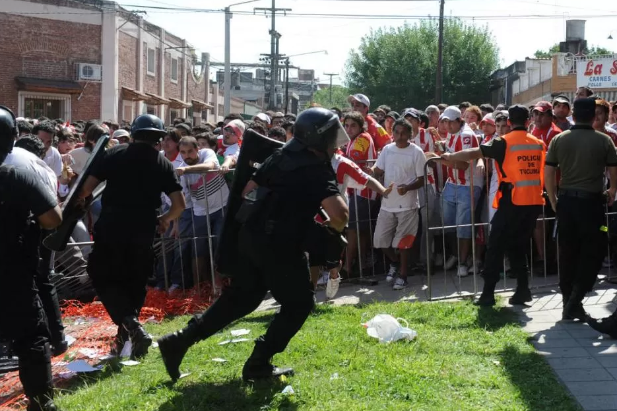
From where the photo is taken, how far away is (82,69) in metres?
34.7

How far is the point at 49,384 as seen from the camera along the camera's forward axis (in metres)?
4.57

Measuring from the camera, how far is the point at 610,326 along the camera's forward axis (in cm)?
591

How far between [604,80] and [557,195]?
892 inches

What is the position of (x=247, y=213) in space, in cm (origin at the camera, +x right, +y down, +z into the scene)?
(-40, 5, 479)

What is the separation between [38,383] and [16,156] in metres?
1.69

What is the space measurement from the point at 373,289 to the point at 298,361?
3170 millimetres

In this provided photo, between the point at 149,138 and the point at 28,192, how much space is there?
5.42 ft

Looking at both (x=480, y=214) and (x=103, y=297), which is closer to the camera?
(x=103, y=297)

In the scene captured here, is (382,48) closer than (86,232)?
No

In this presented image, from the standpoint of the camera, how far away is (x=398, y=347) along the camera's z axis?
571cm

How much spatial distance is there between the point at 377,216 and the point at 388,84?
39.0 m

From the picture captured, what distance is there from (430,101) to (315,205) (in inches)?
1713

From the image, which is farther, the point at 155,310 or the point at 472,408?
the point at 155,310

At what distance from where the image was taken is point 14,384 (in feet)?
18.6

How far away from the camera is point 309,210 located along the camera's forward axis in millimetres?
4688

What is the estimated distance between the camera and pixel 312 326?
6.60 meters

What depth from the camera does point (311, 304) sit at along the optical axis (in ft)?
15.9

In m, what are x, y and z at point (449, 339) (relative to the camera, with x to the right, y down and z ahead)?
(1.15, 1.09, 5.99)

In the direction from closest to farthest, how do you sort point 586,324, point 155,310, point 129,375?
point 129,375 < point 586,324 < point 155,310

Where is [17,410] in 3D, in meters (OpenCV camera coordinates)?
(-1.99, 1.40, 5.03)

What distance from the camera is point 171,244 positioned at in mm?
8638

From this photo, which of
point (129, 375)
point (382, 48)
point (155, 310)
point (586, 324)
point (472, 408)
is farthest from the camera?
point (382, 48)
